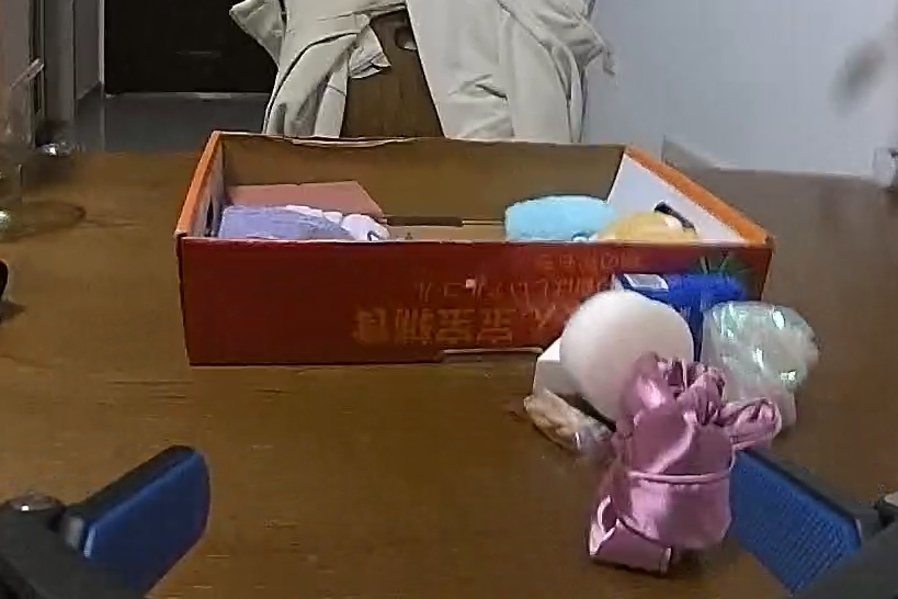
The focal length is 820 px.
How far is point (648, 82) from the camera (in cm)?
192.4
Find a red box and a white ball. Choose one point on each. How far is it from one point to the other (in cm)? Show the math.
Red box: pixel (447, 289), depth ≈ 41.7 cm
White ball: pixel (605, 339), depth ≈ 37.6 cm
Difference across the image ≈ 7.7 cm
Depth difference = 41.7 - 37.6 = 4.1 cm
Total distance = √(difference across the image² + depth difference²) = √(7.7² + 4.1²) = 8.7 cm
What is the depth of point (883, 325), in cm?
53.6
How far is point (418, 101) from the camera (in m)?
1.328
